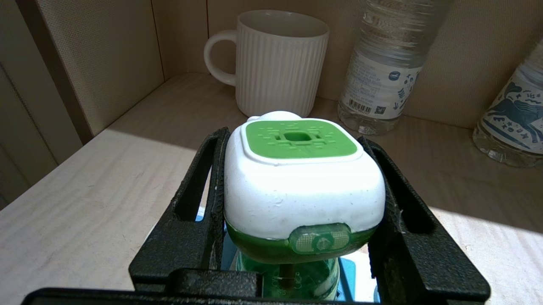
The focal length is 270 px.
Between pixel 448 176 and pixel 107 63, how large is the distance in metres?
0.337

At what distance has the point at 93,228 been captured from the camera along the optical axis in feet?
0.621

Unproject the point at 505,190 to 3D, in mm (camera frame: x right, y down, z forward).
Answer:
(219, 37, 253)

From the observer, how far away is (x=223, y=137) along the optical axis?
0.357 ft

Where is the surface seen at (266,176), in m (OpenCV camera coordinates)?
(-0.001, 0.007, 0.075)

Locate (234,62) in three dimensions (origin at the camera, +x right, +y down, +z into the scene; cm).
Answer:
(-4.2, -10.2, 31.3)

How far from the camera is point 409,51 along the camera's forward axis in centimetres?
23.4

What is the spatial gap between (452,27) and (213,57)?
246mm

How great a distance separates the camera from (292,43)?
0.234m

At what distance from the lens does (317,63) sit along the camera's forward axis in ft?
0.860

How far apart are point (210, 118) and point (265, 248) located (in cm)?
23.5

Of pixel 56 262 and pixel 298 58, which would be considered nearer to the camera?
pixel 56 262

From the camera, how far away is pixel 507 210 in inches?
9.29

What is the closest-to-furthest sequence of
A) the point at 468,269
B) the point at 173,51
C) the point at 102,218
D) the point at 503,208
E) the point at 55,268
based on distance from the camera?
the point at 468,269 → the point at 55,268 → the point at 102,218 → the point at 503,208 → the point at 173,51

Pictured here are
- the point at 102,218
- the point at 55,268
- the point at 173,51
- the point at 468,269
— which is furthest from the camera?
the point at 173,51

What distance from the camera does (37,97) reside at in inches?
9.16

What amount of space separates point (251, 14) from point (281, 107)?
100mm

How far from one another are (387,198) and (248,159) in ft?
0.148

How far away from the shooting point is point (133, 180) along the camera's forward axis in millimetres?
223

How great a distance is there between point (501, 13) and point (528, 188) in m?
0.167

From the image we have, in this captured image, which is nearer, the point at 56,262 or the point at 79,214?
the point at 56,262

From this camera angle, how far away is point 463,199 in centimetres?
24.1
